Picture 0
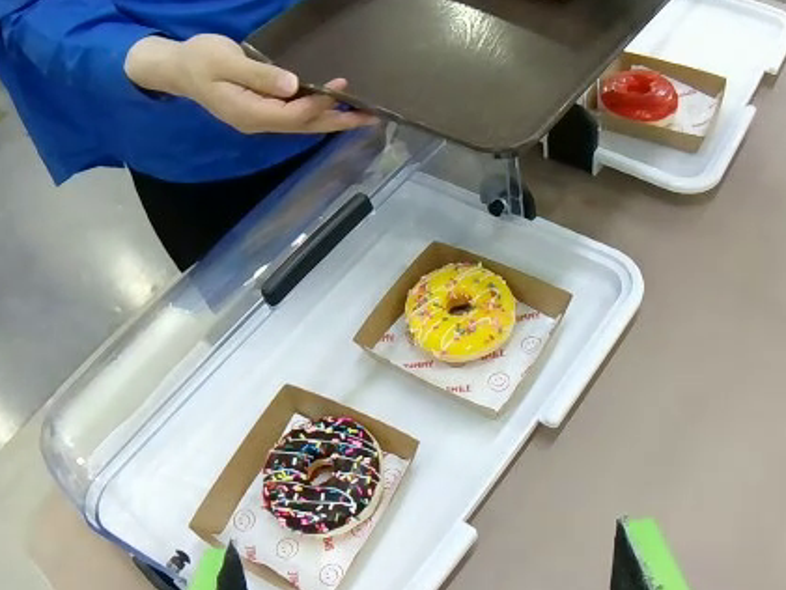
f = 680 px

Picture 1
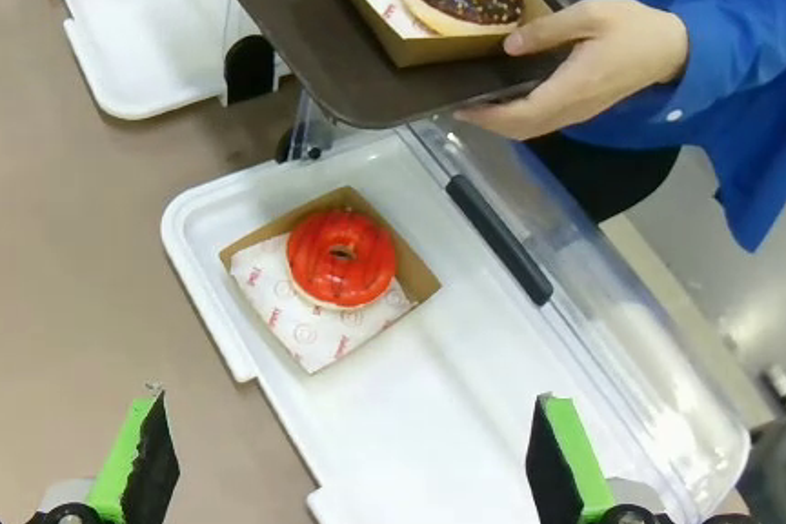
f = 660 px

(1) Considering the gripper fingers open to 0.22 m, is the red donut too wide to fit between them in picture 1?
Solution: No.
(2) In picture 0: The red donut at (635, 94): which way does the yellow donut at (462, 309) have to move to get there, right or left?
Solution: right
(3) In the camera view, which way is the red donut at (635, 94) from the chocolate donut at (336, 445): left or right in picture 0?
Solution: right
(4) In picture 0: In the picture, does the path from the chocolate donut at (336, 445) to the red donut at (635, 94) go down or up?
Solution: up
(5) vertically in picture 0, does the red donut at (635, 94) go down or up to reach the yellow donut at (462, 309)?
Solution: down
